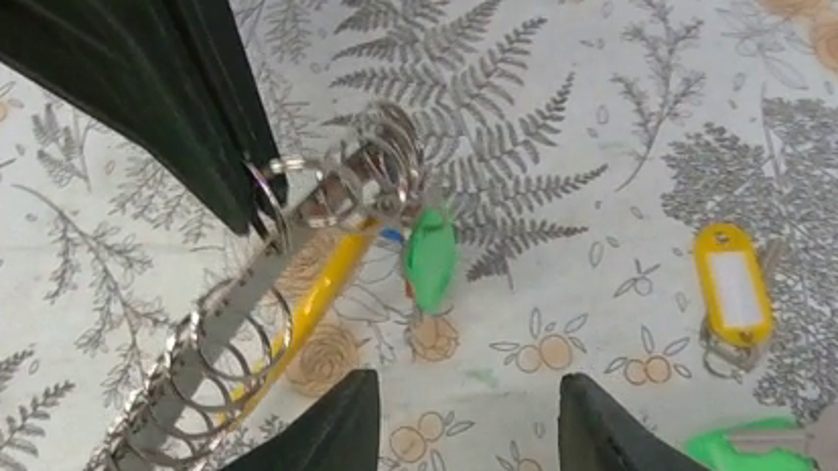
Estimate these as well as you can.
The off-center distance of the yellow-tagged key from the gripper centerline is 3.7in to the right.
Measured sideways from the fingers, the position of the green tag at (x=431, y=248) is 0.5in to the left.
From where the picture was taken, the green tag at (x=431, y=248) is about 10.6in away.
